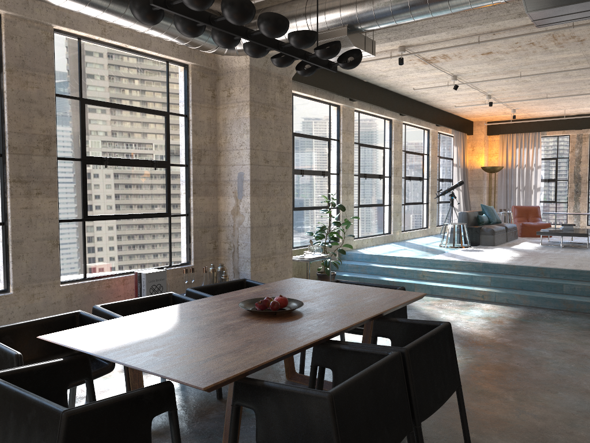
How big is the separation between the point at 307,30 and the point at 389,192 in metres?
8.34

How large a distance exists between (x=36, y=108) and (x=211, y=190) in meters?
2.43

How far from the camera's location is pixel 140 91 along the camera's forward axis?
5874 mm

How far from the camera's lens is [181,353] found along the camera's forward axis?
251 cm

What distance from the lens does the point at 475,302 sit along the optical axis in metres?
7.19

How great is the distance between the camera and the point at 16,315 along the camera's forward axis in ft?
15.6

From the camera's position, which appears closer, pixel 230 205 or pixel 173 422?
pixel 173 422

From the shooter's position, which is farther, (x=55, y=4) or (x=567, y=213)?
(x=567, y=213)

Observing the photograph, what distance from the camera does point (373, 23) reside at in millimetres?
5012

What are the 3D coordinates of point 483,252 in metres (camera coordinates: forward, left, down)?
(9.21, -3.39, 0.57)

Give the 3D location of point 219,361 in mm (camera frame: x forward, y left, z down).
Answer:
(2383, 351, 654)

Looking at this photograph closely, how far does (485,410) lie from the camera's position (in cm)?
363

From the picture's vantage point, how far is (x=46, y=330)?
3315 millimetres

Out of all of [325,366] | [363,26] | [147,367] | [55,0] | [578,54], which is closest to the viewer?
[147,367]

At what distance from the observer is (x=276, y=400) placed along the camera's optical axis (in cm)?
221

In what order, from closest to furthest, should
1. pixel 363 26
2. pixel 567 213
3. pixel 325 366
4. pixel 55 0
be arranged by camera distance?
pixel 325 366
pixel 55 0
pixel 363 26
pixel 567 213

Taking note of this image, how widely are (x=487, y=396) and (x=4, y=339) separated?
133 inches

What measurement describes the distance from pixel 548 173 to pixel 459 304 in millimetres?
9375

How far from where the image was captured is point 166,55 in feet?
19.7

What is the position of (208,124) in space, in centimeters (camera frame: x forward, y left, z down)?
(668, 113, -127)

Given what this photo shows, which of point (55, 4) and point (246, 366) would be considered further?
point (55, 4)

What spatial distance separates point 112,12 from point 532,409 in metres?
4.85

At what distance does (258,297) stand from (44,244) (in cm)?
256
